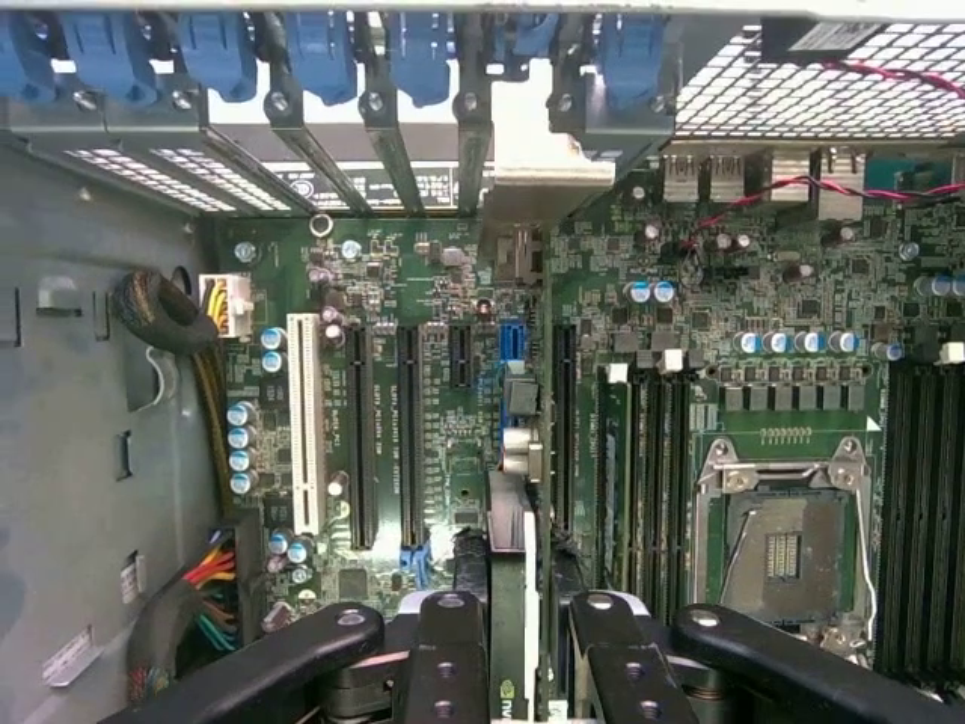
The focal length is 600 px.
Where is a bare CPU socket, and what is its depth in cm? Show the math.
Location: (784, 551)
Opposite edges: (692, 528), (862, 532)
Size in pixels = √((862 − 692)² + (532 − 528)²) = 170 px
True size ≈ 7.4 cm
Distance = focal length × true size / size in pixels = 600 × 7.4 / 170 = 26.1 cm
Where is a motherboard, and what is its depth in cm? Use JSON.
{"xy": [407, 300], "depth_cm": 23.8}
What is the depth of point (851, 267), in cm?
24.3
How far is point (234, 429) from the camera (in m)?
0.232
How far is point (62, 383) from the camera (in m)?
0.153
